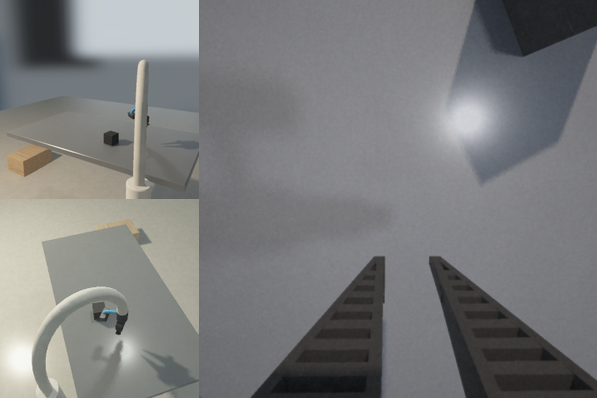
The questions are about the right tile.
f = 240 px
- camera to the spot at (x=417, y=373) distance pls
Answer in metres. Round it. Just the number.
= 0.24
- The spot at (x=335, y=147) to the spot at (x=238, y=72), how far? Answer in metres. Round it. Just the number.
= 0.07
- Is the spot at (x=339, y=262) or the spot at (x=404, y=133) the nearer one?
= spot at (x=404, y=133)
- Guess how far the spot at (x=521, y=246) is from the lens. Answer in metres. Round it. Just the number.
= 0.20
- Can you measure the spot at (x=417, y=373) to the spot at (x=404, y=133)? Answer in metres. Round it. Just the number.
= 0.22
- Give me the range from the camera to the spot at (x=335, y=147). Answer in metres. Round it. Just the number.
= 0.16
